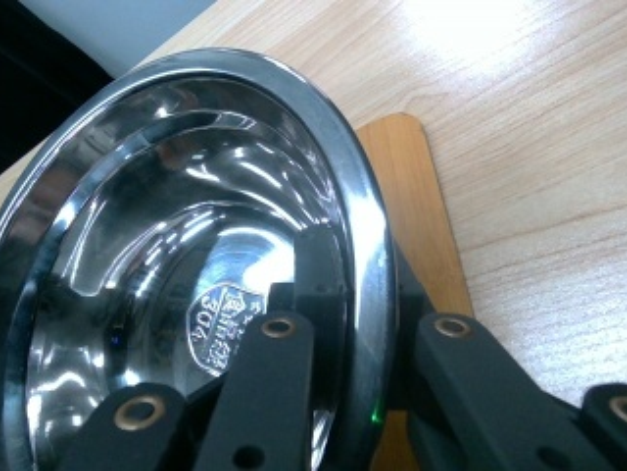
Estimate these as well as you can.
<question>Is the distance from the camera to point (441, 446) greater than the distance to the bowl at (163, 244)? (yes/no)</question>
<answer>No.</answer>
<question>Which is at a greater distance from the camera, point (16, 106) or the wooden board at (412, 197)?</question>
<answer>I'd go with point (16, 106).</answer>
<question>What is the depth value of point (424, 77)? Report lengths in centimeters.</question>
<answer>I'd say 16.8 centimeters.</answer>
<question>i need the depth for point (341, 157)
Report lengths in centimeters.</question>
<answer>Estimated at 9.1 centimeters.</answer>
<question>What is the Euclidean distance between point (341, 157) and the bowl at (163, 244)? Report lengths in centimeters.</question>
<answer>Somewhere around 11.9 centimeters.</answer>
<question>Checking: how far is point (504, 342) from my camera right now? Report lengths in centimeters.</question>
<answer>It's 10.9 centimeters away.</answer>
